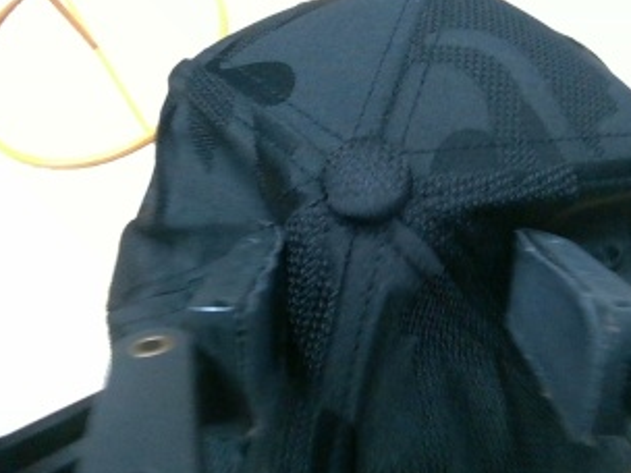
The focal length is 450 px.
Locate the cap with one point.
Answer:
(422, 108)

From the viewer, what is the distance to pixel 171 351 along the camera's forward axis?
67 millimetres

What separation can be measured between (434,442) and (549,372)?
27 millimetres

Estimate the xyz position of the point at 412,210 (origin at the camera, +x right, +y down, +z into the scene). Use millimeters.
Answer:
(19, -5, 89)

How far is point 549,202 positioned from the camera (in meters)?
0.088

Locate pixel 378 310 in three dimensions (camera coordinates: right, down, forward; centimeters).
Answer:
(1.2, 1.4, 8.7)

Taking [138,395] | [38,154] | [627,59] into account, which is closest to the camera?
[138,395]

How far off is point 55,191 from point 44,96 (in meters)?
0.064

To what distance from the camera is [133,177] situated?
0.819 ft

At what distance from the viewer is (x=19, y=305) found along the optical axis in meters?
0.243

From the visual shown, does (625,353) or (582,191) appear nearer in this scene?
(625,353)

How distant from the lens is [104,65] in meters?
0.278

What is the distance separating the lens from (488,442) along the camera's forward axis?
8.8cm

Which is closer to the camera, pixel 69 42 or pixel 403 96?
pixel 403 96

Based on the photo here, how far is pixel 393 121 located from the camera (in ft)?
0.314

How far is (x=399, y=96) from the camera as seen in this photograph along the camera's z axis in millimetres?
97

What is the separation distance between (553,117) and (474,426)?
67mm

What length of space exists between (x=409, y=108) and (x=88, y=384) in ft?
0.664
